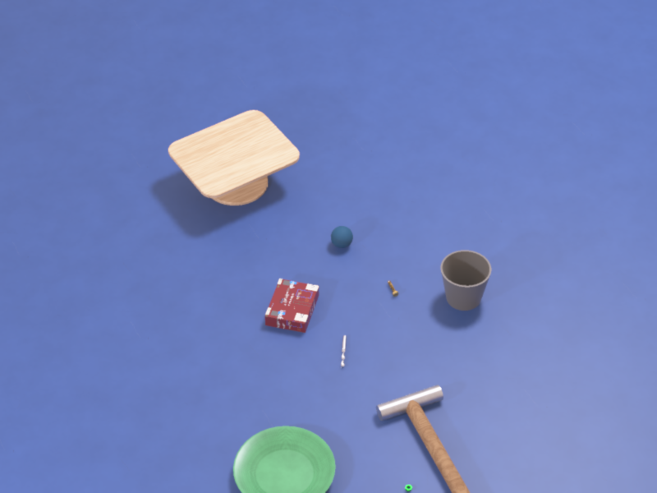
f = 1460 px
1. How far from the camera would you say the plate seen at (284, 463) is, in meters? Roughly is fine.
2.3 meters.
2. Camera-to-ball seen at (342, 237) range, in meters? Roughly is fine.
2.6 meters.
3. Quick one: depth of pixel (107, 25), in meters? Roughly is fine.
3.1 meters.
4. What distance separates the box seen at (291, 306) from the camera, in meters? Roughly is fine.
2.5 meters.
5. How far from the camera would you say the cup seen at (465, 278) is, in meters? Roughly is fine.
2.6 meters.
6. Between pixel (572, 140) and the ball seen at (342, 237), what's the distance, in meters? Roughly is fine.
0.5 meters.
